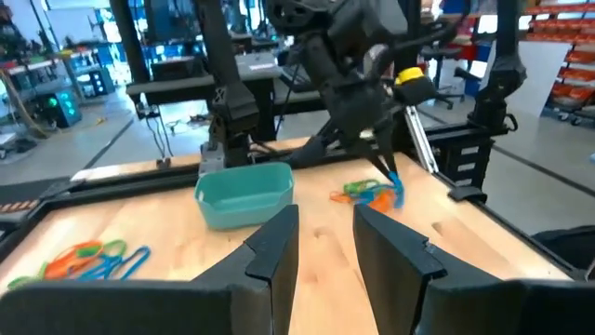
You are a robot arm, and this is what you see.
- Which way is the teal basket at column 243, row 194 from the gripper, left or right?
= left
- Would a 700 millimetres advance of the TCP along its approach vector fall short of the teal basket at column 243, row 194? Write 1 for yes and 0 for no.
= 0
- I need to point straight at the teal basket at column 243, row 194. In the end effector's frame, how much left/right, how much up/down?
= left by 113 millimetres, then down by 168 millimetres
